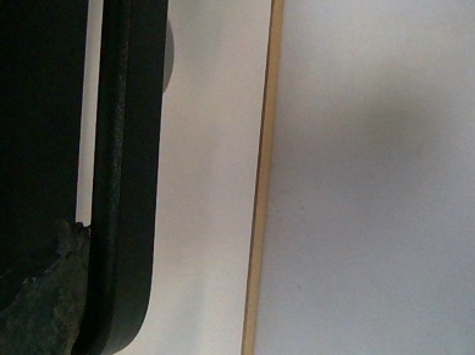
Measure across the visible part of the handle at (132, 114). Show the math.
True span ≈ 1.2 cm
Opposite edges: (99, 111), (160, 117)
Span in the image = √((160 - 99)² + (117 - 111)²) = 61 px
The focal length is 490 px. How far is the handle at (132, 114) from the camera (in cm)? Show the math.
Distance from the camera = focal length · true span / span in the image = 490 · 1.2 / 61 = 9.6 cm
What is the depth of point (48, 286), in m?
0.079
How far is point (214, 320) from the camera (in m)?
0.209
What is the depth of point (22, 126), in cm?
9.6
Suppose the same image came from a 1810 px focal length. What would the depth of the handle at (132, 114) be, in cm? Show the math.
Distance from the camera = focal length · true span / span in the image = 1810 · 1.2 / 61 = 35.6 cm
